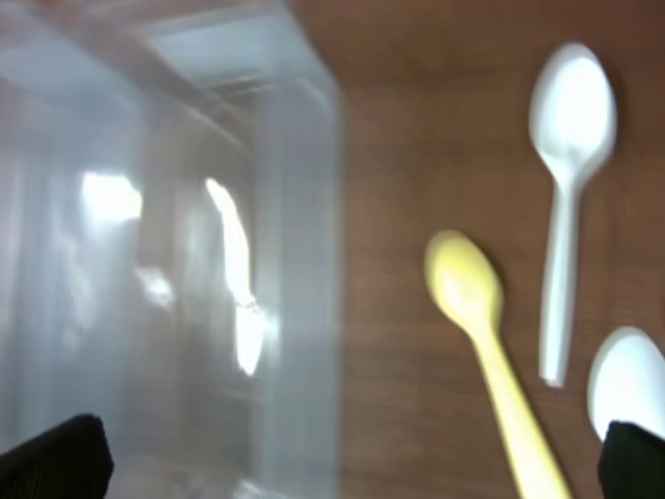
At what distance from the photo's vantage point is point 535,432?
0.252m

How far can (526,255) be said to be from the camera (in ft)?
0.869

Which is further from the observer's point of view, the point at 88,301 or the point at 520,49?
the point at 88,301

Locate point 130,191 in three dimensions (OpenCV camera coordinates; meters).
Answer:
(-0.144, -0.041, 0.370)

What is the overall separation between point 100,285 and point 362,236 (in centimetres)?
20.0

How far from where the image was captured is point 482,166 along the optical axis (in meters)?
0.279

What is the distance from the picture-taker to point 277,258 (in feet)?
1.043

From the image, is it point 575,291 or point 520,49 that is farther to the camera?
point 520,49

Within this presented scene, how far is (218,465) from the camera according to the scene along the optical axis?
31.8 centimetres

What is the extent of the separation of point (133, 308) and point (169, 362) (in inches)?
1.88

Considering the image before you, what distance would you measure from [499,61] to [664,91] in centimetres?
8.5

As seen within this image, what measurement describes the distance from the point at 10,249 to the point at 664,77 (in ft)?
1.515

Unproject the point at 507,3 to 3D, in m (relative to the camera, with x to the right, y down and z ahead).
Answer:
(0.100, -0.140, 0.285)

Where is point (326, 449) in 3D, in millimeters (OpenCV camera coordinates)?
(-3, 116, 294)

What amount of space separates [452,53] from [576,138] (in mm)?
89

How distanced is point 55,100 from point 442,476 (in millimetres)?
394

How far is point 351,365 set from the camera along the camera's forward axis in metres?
0.294

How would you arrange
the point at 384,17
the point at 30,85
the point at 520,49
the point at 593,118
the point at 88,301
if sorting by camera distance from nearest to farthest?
1. the point at 593,118
2. the point at 520,49
3. the point at 384,17
4. the point at 88,301
5. the point at 30,85

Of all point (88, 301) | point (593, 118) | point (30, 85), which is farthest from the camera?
point (30, 85)

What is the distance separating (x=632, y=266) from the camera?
245 mm

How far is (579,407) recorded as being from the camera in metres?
0.246

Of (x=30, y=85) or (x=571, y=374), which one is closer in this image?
(x=571, y=374)

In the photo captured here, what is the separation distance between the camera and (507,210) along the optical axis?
271mm
